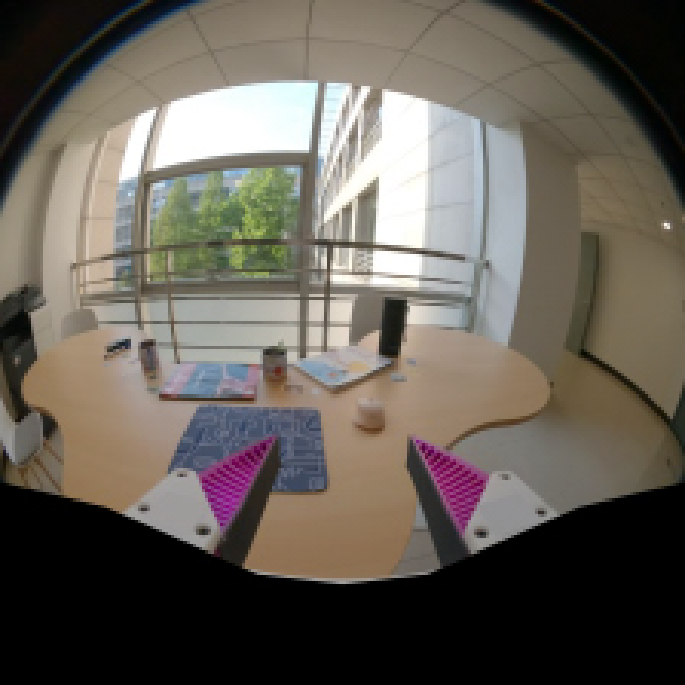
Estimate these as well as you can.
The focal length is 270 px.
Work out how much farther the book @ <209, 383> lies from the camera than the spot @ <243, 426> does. 15 centimetres
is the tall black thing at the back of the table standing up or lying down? standing upright
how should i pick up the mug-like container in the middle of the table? grip it by the sides and keep it level
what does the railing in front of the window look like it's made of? it looks like it's made of metal.
